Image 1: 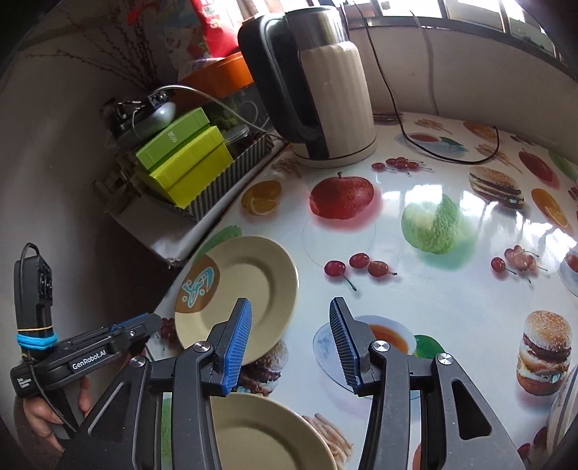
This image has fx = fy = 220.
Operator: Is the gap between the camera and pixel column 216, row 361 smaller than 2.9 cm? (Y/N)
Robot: N
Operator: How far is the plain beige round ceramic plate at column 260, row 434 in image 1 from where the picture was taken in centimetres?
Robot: 13.4
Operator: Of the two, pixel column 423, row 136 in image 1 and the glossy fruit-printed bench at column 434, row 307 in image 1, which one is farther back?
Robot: pixel column 423, row 136 in image 1
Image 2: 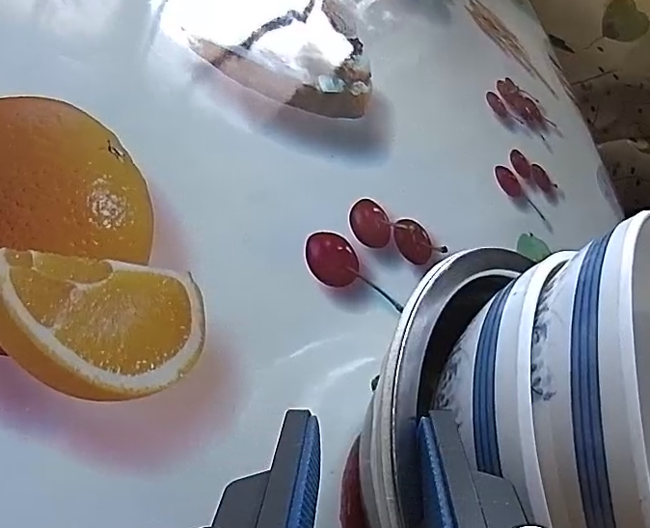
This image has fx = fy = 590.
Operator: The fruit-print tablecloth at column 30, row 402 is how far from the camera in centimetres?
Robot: 10.7
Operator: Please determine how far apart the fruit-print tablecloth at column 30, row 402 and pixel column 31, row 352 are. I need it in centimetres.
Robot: 1.0
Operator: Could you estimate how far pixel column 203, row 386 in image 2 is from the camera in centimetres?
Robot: 13.5
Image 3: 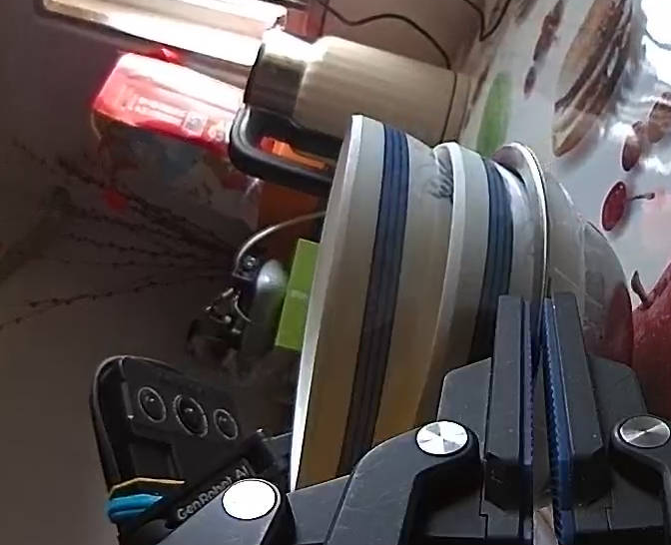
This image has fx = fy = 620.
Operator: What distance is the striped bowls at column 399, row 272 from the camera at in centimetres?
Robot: 12.7
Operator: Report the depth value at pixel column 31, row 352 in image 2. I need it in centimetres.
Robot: 11.1
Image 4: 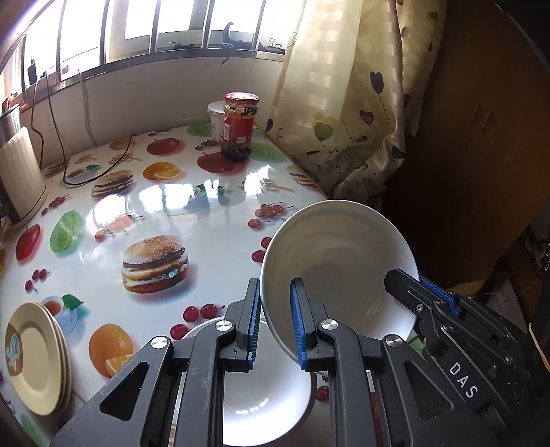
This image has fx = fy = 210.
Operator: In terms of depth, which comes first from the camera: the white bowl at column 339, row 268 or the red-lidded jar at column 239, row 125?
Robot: white bowl
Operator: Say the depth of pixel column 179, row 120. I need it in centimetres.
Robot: 49.6
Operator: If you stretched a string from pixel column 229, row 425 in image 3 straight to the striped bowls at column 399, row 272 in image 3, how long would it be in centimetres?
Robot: 22.3
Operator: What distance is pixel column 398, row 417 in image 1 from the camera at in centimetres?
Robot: 3.9
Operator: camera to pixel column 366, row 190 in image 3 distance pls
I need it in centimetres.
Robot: 13.2
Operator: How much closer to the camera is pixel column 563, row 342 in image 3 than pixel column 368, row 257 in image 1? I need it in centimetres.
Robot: 10.9
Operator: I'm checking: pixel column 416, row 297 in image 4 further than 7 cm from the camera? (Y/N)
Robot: Y
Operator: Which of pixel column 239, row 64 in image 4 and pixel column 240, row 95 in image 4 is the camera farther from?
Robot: pixel column 239, row 64 in image 4
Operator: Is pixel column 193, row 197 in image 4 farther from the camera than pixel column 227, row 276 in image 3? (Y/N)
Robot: N
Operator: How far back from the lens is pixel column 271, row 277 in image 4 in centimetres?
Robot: 12.3
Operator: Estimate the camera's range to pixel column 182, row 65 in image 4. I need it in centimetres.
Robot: 38.2
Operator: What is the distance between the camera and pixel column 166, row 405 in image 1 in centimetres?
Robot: 17.5
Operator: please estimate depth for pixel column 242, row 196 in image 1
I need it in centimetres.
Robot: 34.4
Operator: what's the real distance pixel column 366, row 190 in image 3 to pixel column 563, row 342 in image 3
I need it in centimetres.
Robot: 5.4
